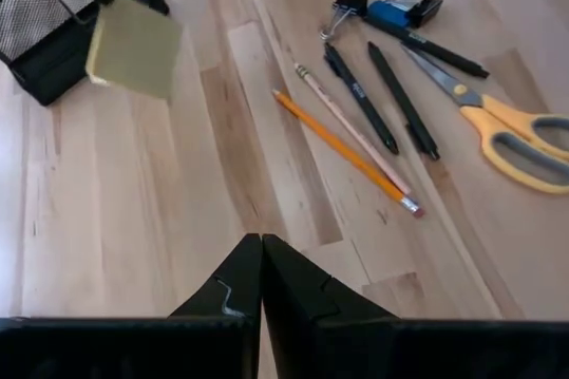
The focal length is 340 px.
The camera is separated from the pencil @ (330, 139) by 12.8in.
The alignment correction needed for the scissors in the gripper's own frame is 8.8in right and 0.4in up.
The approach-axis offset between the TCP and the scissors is 7.8in.
